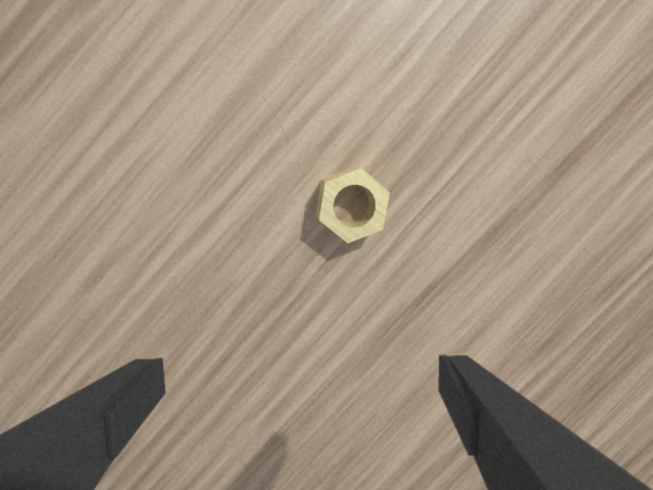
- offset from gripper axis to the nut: 0.02m to the right; 0.03m up.
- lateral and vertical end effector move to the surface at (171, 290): 0.06m to the left; 0.00m up.
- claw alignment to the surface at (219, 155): 0.04m to the left; 0.06m up.
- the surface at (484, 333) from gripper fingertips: 0.12m.
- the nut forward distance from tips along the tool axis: 0.07m.
